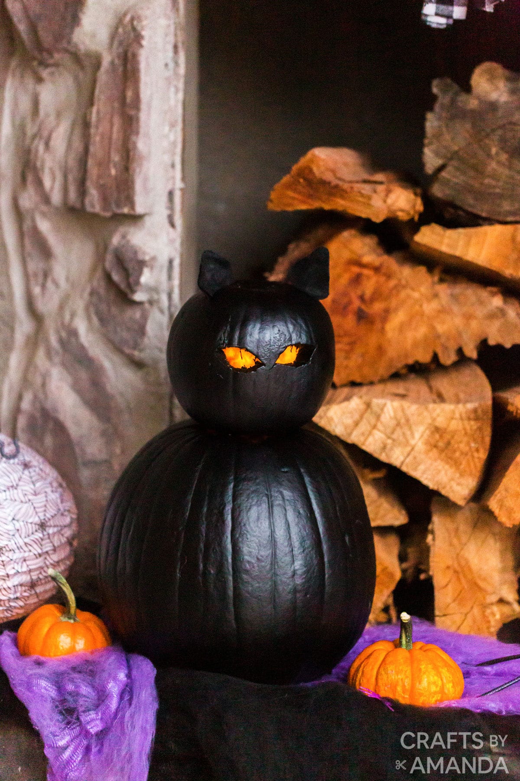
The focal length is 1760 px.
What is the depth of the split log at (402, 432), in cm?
164.8
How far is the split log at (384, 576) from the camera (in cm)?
171.0
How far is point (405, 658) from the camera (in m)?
1.50
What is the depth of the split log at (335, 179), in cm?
168.5
